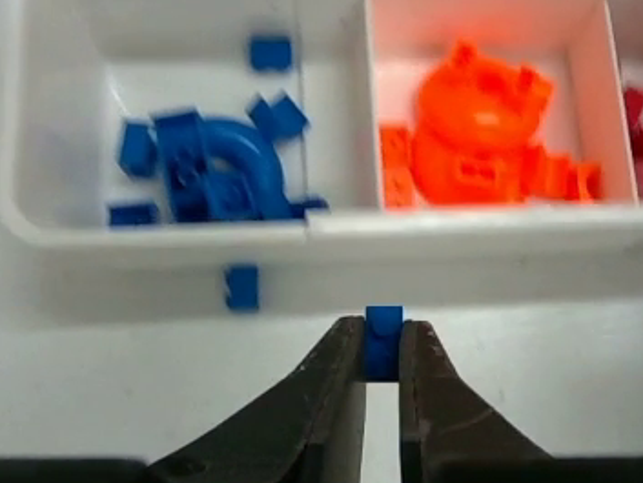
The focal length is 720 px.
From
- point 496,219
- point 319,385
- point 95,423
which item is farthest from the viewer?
point 95,423

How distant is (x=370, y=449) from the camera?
0.24 metres

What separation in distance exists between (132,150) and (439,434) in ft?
0.63

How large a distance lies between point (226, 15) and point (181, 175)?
0.06 m

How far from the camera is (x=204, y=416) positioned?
0.24m

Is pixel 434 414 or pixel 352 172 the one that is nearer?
pixel 434 414

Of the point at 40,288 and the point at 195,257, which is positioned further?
the point at 40,288

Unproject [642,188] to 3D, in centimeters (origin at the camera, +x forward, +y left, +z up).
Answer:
(25.0, -11.8, 2.0)

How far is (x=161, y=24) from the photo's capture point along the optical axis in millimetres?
252

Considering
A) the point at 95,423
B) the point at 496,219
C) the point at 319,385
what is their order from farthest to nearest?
the point at 95,423
the point at 496,219
the point at 319,385

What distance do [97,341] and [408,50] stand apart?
15.0 cm

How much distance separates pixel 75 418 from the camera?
245mm

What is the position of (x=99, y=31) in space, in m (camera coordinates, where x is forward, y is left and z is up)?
(0.254, 0.074, 0.070)

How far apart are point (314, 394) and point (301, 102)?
186mm

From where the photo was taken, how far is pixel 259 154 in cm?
25.2

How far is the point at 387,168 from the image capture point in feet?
0.85

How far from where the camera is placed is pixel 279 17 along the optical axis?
0.814 feet

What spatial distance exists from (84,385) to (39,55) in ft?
0.35

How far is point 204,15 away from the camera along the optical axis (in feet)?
0.81

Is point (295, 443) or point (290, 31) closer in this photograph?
point (295, 443)

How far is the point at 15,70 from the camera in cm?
21.2

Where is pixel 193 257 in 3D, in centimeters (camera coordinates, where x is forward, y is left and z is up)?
(21.3, 3.6, -0.5)

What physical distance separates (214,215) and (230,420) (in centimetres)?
14.6
